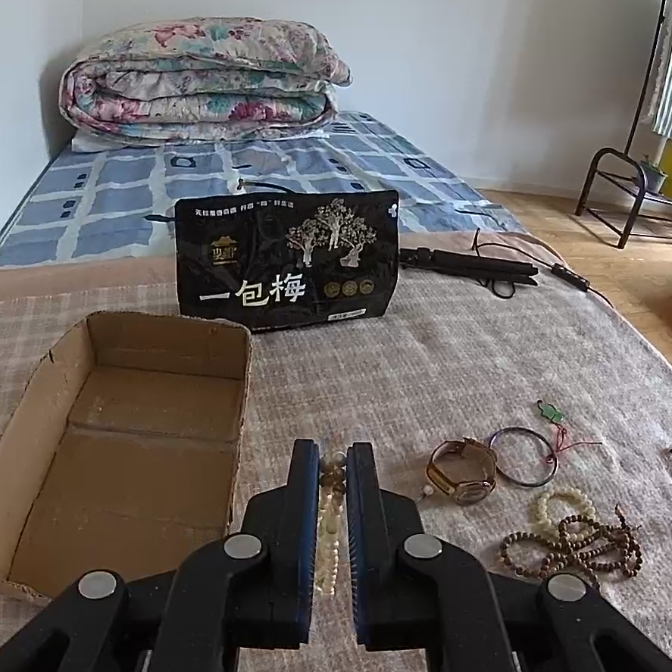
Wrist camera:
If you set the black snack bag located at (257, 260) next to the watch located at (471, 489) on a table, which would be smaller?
watch

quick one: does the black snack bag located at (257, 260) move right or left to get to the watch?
right

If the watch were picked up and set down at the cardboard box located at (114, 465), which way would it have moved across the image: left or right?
left

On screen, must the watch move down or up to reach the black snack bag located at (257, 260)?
up

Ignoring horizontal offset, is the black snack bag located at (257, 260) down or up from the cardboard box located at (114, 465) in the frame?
up

